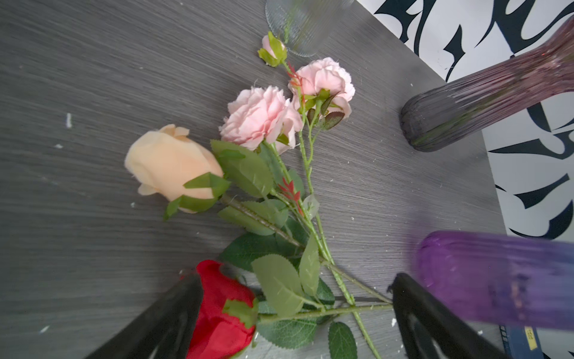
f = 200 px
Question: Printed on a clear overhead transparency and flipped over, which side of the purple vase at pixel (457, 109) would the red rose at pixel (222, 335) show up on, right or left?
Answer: Right.

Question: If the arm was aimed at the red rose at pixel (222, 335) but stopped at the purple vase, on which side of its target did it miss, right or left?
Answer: Right.

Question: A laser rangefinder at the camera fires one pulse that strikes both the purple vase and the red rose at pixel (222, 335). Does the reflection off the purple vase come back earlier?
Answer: No.

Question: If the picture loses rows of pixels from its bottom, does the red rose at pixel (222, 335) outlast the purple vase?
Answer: No.

